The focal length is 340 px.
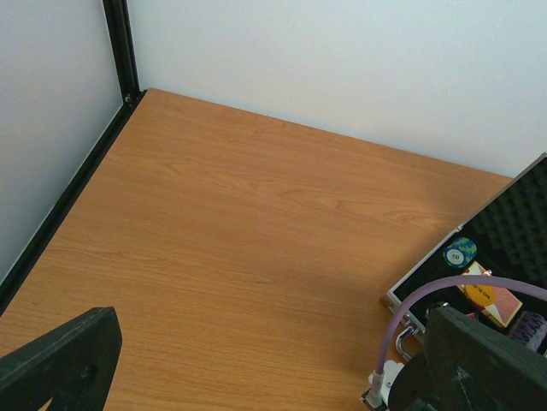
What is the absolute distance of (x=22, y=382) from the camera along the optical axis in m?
0.060

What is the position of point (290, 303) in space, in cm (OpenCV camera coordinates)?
(2.9, 13.7, 47.8)

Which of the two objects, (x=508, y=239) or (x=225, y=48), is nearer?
(x=508, y=239)

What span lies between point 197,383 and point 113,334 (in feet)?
1.155

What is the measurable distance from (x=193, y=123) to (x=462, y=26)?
499 mm

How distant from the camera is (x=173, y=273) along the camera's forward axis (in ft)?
1.543

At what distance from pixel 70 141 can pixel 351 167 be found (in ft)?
1.691

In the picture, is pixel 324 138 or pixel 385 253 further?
pixel 324 138

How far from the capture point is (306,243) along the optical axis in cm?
54.4

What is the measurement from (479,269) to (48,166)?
0.717 metres

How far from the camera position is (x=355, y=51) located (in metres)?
0.595

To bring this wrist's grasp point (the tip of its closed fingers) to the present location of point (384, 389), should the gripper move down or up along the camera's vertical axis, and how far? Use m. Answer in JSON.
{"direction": "down", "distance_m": 0.151}

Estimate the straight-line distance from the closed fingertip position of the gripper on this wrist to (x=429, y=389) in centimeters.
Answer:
20.0

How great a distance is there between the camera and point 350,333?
0.469 m

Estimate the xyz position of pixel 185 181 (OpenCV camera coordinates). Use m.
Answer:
(-0.144, -0.043, 0.571)

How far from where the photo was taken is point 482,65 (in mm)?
584

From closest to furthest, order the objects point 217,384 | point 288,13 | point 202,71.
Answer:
1. point 217,384
2. point 288,13
3. point 202,71

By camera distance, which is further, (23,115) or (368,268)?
(368,268)

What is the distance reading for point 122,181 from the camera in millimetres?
547

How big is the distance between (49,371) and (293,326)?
1.379 feet

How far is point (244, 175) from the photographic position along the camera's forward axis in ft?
1.983

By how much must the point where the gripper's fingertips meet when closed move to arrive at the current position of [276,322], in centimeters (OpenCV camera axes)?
(0.8, 12.3, 36.3)

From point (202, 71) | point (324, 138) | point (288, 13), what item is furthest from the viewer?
point (324, 138)

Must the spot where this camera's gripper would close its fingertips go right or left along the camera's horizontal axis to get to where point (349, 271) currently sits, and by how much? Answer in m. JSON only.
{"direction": "right", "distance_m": 0.124}

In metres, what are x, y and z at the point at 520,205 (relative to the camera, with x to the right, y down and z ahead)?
(0.358, -0.003, 0.474)

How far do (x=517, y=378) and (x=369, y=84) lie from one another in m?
0.654

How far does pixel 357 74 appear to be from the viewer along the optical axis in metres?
0.627
